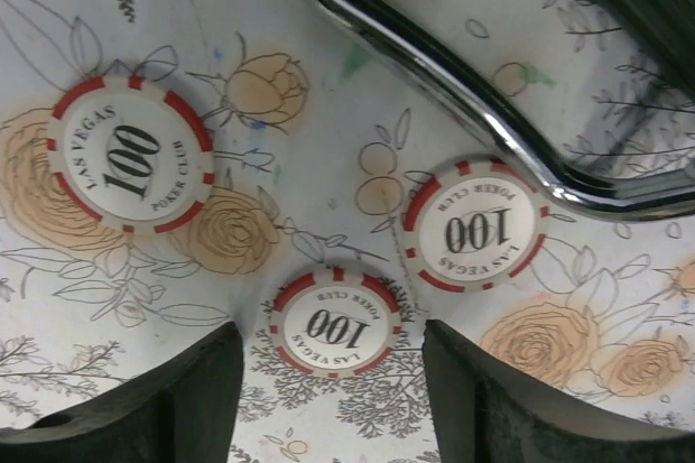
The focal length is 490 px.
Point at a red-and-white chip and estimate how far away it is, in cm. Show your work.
Location: (127, 133)
Edges: (51, 154), (212, 154)
Span in the image = 212 - 51 = 161 px
Actual span ≈ 3.9 cm
Depth = focal length * actual span / span in the image = 490 * 3.9 / 161 = 11.9 cm
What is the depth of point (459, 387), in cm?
10.4
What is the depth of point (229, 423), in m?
0.128
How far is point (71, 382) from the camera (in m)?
0.159
